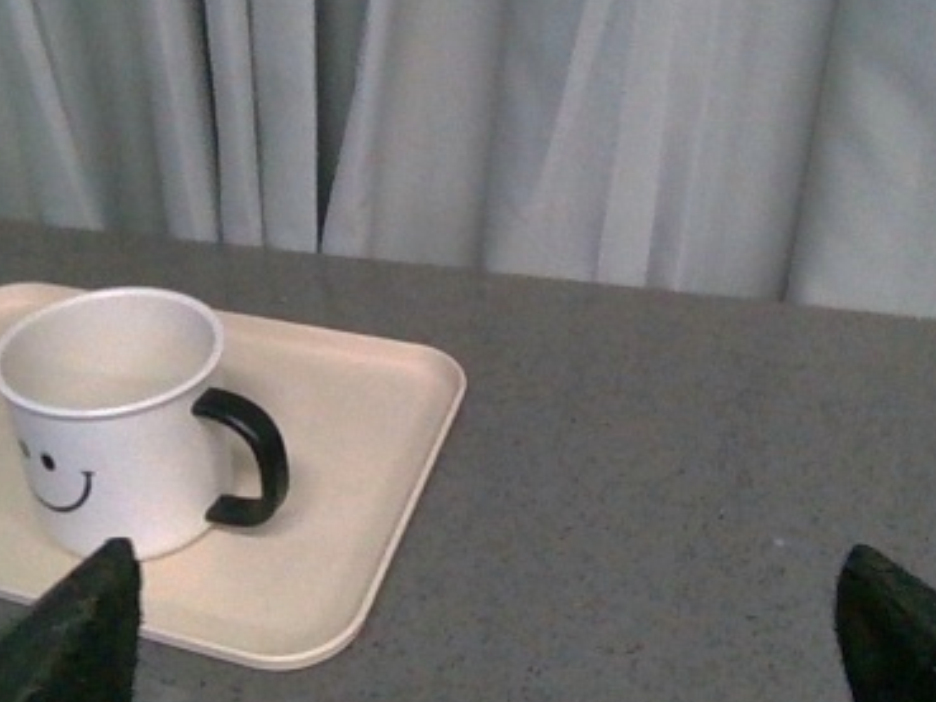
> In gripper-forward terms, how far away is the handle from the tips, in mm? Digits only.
256
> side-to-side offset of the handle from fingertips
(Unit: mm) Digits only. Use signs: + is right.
-78
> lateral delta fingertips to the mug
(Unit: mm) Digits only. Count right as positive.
-146
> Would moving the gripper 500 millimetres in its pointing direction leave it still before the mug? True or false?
false
